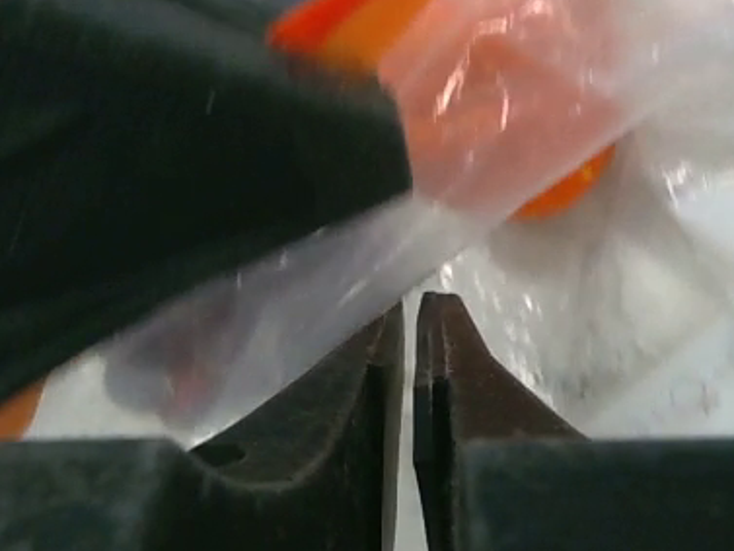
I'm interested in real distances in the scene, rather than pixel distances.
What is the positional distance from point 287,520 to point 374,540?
4.5 centimetres

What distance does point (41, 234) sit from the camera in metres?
0.076

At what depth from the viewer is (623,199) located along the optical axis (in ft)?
0.651

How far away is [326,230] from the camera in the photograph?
0.285 feet

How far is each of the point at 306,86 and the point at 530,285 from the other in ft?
0.469

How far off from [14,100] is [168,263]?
0.023 metres

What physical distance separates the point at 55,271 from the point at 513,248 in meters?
0.150

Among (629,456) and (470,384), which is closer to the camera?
(629,456)

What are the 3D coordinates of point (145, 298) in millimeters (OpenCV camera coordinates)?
(-23, 2, 84)

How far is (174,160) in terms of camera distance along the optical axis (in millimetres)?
75

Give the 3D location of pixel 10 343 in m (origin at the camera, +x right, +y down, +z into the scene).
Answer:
(-0.036, 0.007, 0.081)

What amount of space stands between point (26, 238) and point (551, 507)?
0.060 m

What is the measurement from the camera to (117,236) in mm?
79

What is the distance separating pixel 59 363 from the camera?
0.081 meters

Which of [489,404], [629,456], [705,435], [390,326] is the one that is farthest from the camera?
[705,435]

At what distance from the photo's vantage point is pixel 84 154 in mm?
71

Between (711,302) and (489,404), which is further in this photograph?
(711,302)

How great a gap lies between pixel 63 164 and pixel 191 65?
0.58 inches

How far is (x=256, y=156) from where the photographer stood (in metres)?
0.077

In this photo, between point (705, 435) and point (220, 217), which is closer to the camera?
point (220, 217)

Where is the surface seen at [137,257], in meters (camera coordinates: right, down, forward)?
(-0.023, -0.002, 0.081)

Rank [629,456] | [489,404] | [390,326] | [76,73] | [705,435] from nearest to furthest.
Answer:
[629,456]
[76,73]
[489,404]
[390,326]
[705,435]

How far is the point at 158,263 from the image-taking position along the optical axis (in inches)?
3.25
